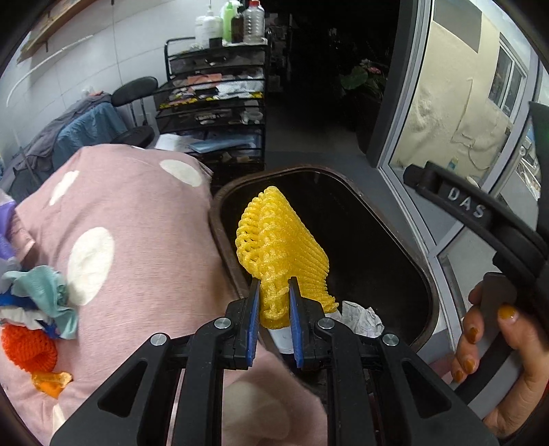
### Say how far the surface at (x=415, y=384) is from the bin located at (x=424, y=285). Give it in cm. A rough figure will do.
21 centimeters.

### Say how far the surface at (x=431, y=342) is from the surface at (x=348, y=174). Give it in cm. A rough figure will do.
119 centimeters.

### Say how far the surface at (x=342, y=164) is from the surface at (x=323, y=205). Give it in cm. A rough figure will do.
129 centimeters.

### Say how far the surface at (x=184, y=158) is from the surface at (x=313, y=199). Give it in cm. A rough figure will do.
23 centimeters.

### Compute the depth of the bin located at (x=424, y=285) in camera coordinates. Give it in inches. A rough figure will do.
8 inches.

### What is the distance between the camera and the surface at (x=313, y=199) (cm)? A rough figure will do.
35 centimeters.

